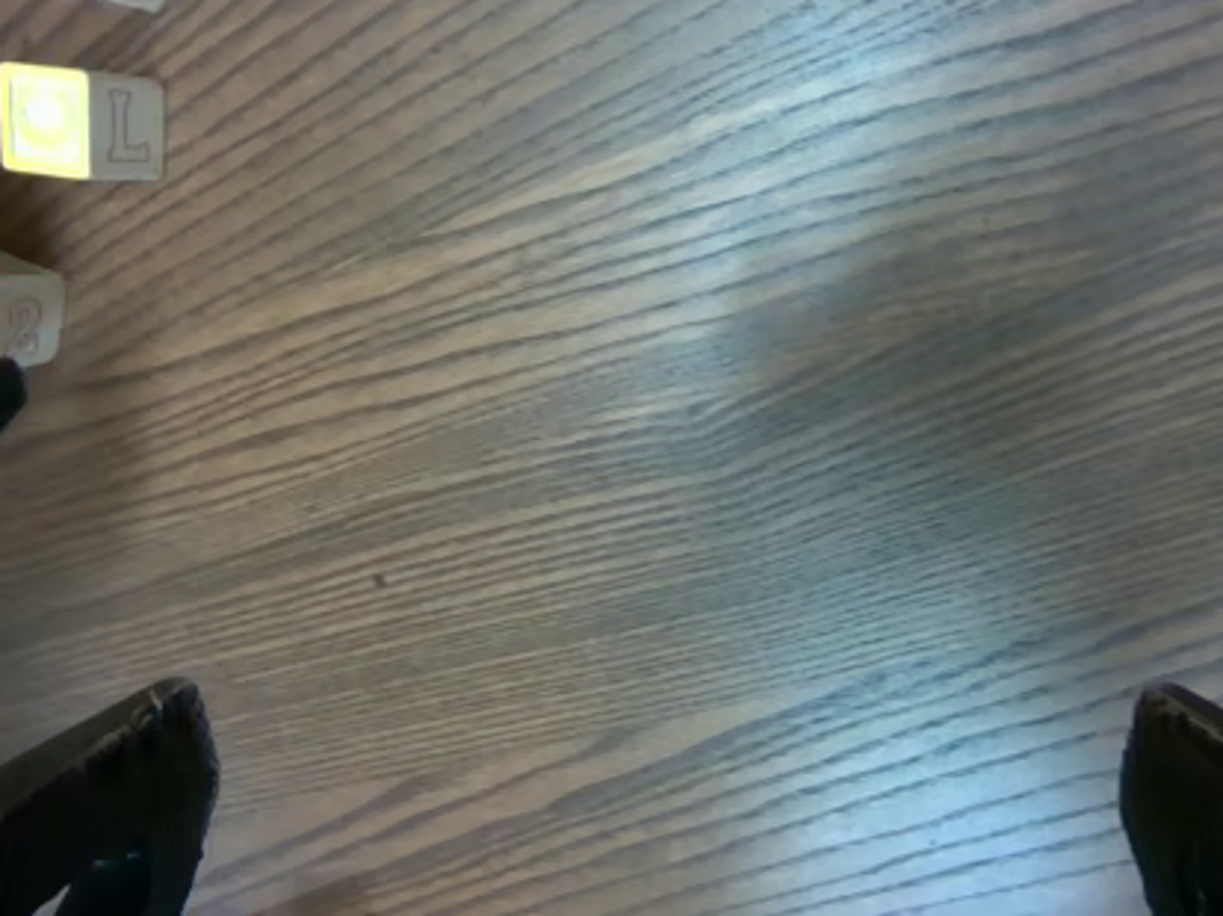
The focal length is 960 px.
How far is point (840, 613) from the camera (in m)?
0.28
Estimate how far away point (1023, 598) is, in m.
0.26
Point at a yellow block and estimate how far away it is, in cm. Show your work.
Location: (42, 90)
Edge pixels: (44, 66), (44, 172)
Size in the image = 172 - 66 = 106 px
Real size ≈ 2.9 cm
Depth = focal length * real size / size in the image = 960 * 2.9 / 106 = 26.3 cm
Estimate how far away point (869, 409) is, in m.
0.26
